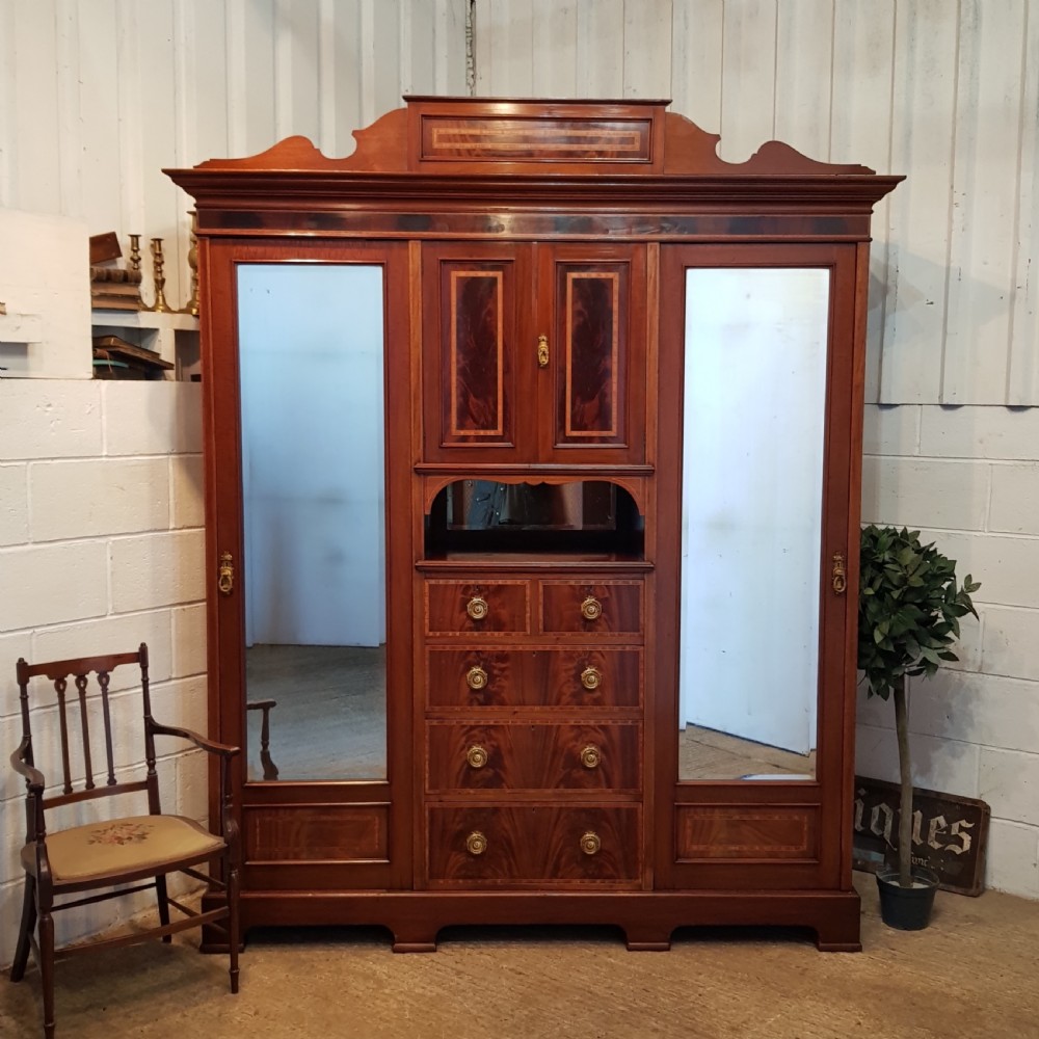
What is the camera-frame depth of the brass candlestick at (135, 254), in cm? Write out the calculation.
Opposite edges: (134, 233), (134, 270)
Physical span across the line of sight ≈ 10.7 cm
Span in the image = 270 - 233 = 37 px
Focal length ≈ 1120 px
Distance = focal length · physical span / span in the image = 1120 · 10.7 / 37 = 323.9 cm
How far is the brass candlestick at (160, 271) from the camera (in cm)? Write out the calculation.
Opposite edges: (153, 237), (161, 312)
Physical span across the line of sight ≈ 22.1 cm
Span in the image = √((161 - 153)² + (312 - 237)²) = 75 px
Distance = focal length · physical span / span in the image = 1120 · 22.1 / 75 = 330.0 cm
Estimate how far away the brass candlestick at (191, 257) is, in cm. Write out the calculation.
Opposite edges: (191, 210), (191, 314)
Physical span across the line of sight ≈ 31.5 cm
Span in the image = 314 - 210 = 104 px
Distance = focal length · physical span / span in the image = 1120 · 31.5 / 104 = 339.2 cm
